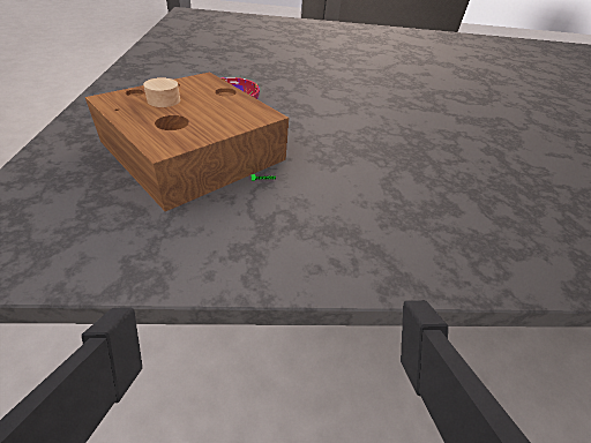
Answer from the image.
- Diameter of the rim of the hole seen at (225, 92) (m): 0.030
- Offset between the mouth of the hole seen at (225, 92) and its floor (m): 0.006
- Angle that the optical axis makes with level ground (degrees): 43
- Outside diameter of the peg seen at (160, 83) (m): 0.042
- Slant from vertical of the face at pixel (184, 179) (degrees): 0
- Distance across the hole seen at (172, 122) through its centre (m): 0.039
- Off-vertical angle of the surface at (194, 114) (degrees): 89
